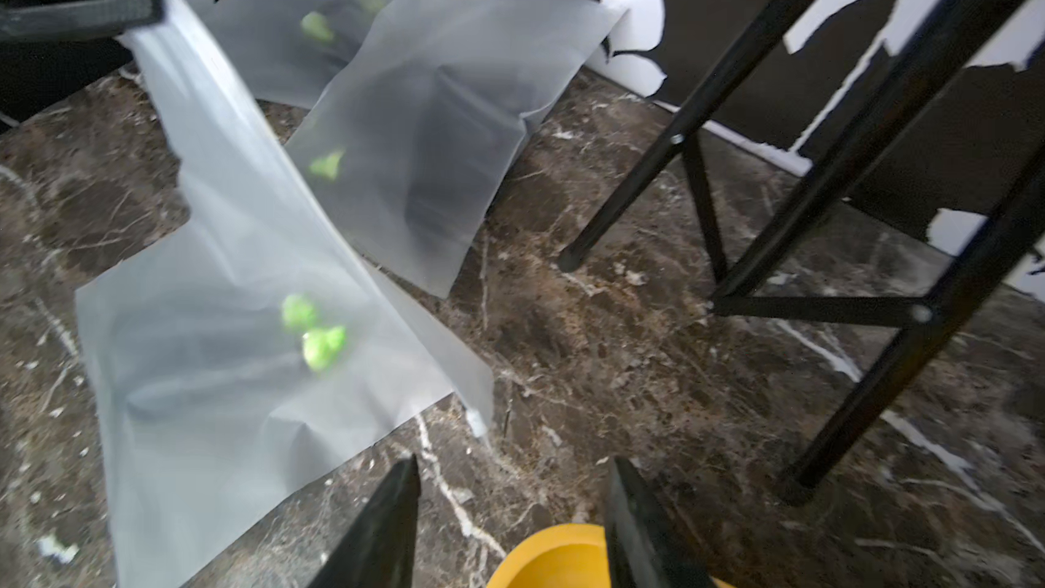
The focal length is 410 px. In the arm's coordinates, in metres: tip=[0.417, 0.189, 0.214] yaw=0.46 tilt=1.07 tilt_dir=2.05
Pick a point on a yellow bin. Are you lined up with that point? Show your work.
Yellow bin: pixel (556, 568)
Spot straight below the gripper: (516, 523)
Gap right in the image ≈ 0.021 m
Gap up in the image ≈ -0.020 m
Image right, in the arm's axes = (cos(yaw), sin(yaw)) = (cos(0.46), sin(0.46)) = (0.896, 0.444)
Image up, in the arm's axes = (-sin(yaw), cos(yaw)) = (-0.444, 0.896)
Move = gap right × image right + gap up × image up = 0.021 × (0.896, 0.444) + (-0.020) × (-0.444, 0.896) = (0.028, -0.009) m
New position = tip + move = (0.417, 0.189) + (0.028, -0.009) = (0.445, 0.180) m
Distance to move = √(0.028² + (-0.009)²) = 0.029 m
Lined up (within 0.02 m)? 0.029 ≥ 0.02, so no
